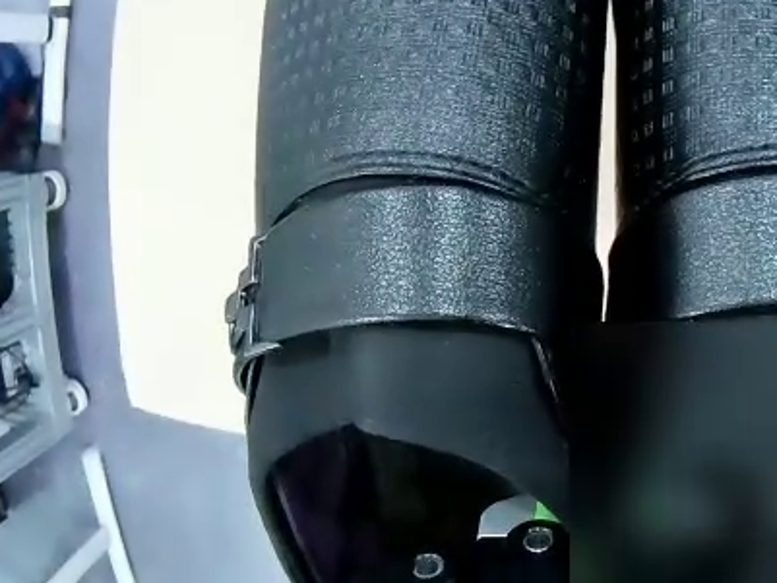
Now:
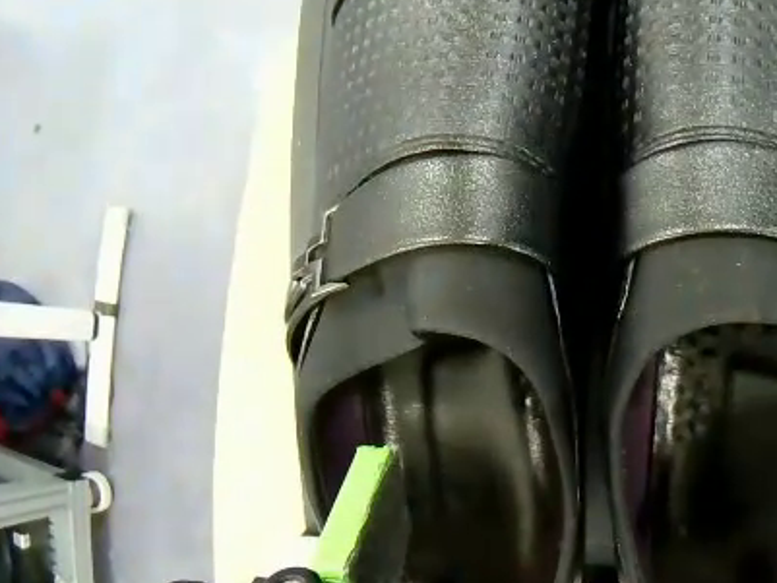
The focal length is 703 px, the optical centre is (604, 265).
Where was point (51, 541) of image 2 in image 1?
[10, 241]
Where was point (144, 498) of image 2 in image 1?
[96, 185]
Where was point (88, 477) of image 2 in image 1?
[44, 175]
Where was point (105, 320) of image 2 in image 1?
[59, 22]
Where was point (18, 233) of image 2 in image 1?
out of view
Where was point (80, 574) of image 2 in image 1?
[37, 272]
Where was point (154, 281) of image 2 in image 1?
out of view
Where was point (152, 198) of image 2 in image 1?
out of view
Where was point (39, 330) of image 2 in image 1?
out of view
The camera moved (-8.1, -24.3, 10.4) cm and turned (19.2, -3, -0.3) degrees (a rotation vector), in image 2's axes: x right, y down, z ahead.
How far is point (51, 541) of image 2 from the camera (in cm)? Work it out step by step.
In image 1: (10, 241)
Lens distortion: too large to triangulate
Depth: about 101.5 cm
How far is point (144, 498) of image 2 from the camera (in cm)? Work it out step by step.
In image 1: (96, 185)
Lens distortion: too large to triangulate
Depth: about 122.1 cm
